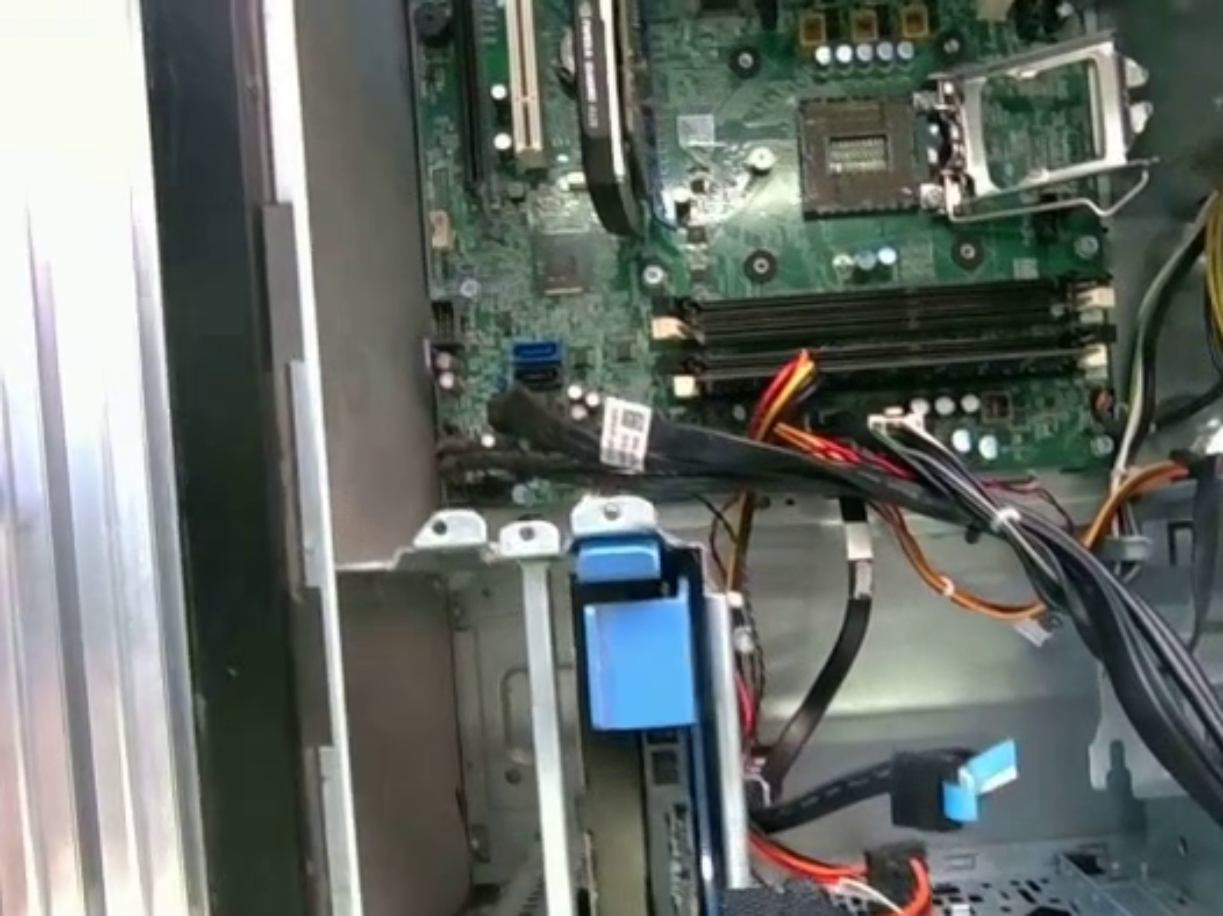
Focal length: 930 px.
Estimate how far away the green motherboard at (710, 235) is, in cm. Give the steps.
True span: about 24.3 cm
Opposite edges: (426, 235), (1103, 235)
Span in pixels = 1103 - 426 = 677 px
Depth = focal length * true span / span in pixels = 930 * 24.3 / 677 = 33.4 cm
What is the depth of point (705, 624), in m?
0.203
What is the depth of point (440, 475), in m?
0.323
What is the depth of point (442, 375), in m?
0.324
